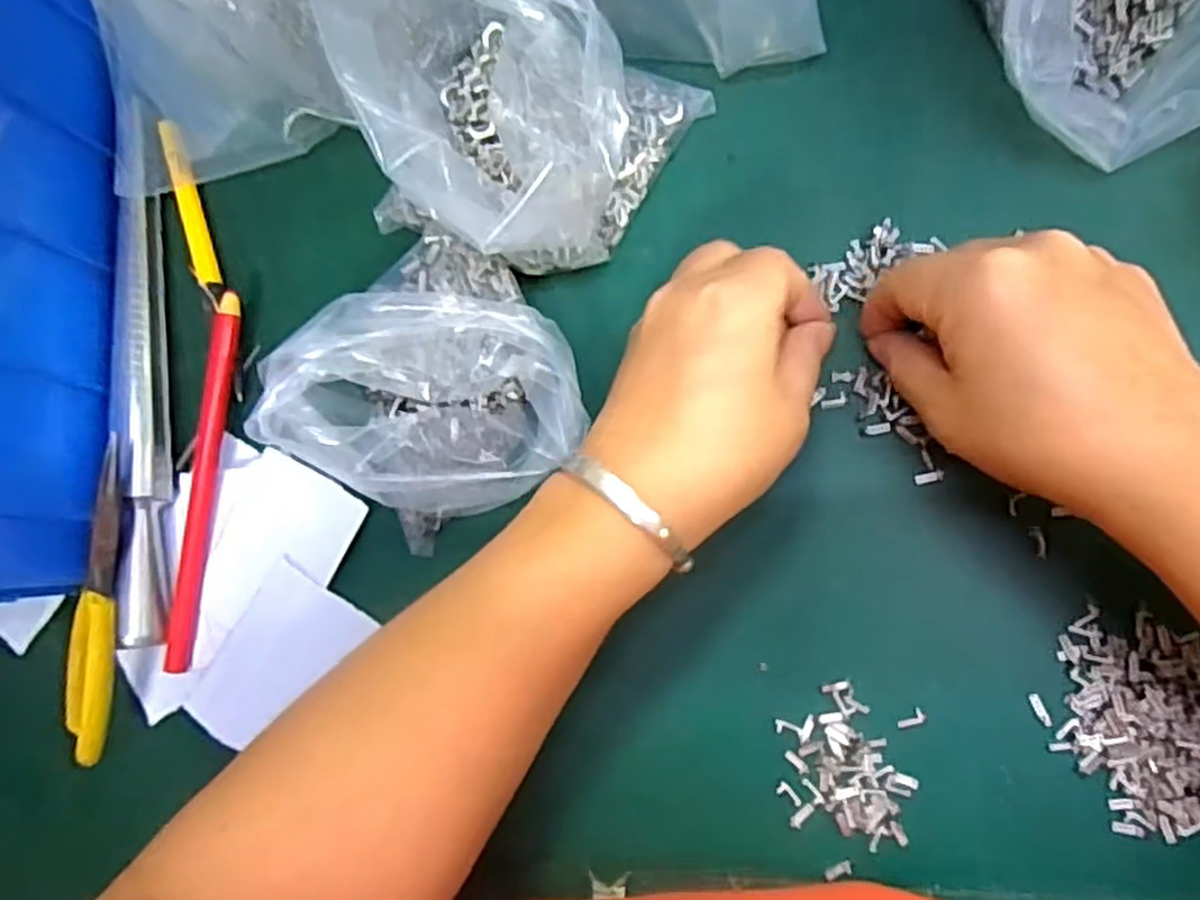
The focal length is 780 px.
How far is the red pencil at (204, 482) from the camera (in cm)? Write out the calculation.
Opposite edges: (233, 289), (175, 675)
Real size parallel to the image plane ≈ 16.1 cm
Apparent size = √((233 − 175)² + (675 − 289)²) = 390 px
Depth = focal length × real size / apparent size = 780 × 16.1 / 390 = 32.2 cm
